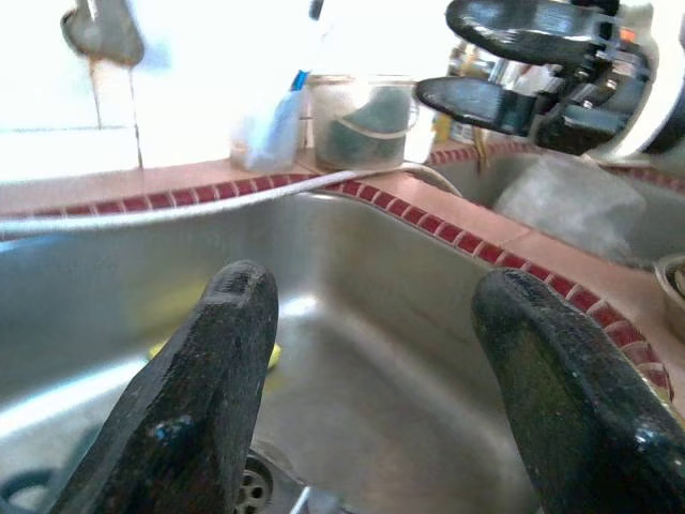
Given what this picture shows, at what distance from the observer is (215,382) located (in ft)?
0.20

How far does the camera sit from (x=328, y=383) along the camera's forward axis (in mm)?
403

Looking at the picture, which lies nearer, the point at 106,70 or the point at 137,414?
the point at 137,414

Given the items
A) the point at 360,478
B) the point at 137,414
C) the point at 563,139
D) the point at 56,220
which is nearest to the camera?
the point at 137,414

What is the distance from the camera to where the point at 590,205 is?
23.90 inches

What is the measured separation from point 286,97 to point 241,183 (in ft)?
0.29

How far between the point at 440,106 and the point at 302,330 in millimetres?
281

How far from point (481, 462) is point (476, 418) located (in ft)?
0.11

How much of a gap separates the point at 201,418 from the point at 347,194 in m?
0.38

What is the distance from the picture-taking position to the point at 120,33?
11.04 inches

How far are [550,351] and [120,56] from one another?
32.0 centimetres

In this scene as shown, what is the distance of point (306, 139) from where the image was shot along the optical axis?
1.448 feet

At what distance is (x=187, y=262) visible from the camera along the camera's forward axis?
0.36 meters

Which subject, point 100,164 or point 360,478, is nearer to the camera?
point 360,478

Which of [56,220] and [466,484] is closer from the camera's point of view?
[56,220]

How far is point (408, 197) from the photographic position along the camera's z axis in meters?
0.42

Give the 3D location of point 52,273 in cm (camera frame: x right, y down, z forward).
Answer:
(-19.9, 1.3, 29.2)

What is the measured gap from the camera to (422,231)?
38.0cm

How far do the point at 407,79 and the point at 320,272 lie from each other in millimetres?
222

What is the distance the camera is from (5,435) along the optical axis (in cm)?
29.1

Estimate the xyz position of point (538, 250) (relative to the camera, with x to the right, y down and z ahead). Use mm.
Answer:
(158, -4, 351)

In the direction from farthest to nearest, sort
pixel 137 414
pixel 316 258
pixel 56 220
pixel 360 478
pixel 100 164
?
1. pixel 316 258
2. pixel 100 164
3. pixel 360 478
4. pixel 56 220
5. pixel 137 414

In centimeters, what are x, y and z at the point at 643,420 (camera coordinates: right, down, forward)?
(3.9, 2.2, 5.6)
